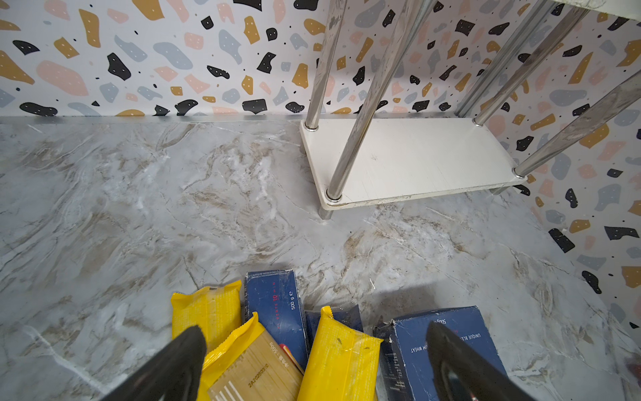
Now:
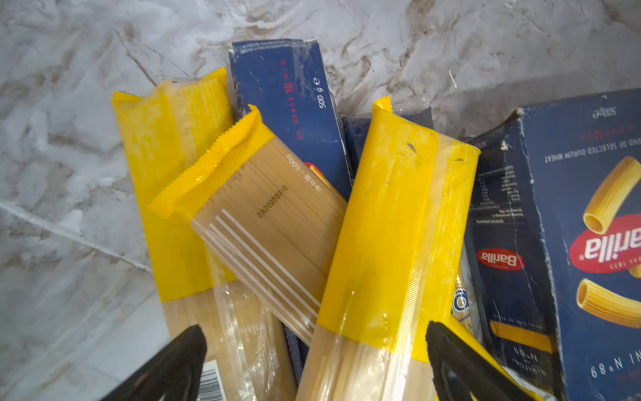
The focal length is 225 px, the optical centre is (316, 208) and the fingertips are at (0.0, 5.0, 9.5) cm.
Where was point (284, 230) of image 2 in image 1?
[263, 396]
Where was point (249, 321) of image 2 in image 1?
out of view
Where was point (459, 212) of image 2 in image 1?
[367, 385]
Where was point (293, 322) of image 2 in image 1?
out of view
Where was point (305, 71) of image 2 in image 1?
[285, 288]
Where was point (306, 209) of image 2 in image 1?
[278, 381]
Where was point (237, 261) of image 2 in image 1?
out of view
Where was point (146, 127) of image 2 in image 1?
[190, 320]
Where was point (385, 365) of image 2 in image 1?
out of view
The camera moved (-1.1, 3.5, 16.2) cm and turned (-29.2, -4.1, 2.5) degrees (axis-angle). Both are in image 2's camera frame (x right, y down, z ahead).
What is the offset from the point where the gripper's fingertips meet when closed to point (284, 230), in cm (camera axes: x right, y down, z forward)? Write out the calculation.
In image 1: (263, 396)
Lens distortion: small, but non-square pixels can throw off triangulation
Depth by eye: about 14.8 cm
Right of the camera = (x - centre x) * depth / focal length = (284 - 316) * 14.8 / 225 = -2.1 cm
Down from the camera = (y - centre y) * depth / focal length = (230 - 208) * 14.8 / 225 = 1.4 cm
Offset = (right, down, depth) - fingertips = (-2.1, 1.4, 14.8) - (0.0, 5.0, 9.5) = (-2.1, -3.6, 5.3) cm
If I closed now, would that point be between the fingertips? no
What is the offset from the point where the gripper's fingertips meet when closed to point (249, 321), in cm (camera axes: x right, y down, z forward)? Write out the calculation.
In image 1: out of view, so can't triangulate
Depth by eye: about 16.3 cm
Right of the camera: about -4.9 cm
Down from the camera: about 7.6 cm
Offset = (right, down, depth) - fingertips = (-4.9, 7.6, 16.3) - (0.0, 5.0, 9.5) = (-4.9, 2.6, 6.8) cm
If I closed now, would that point be between the fingertips? no
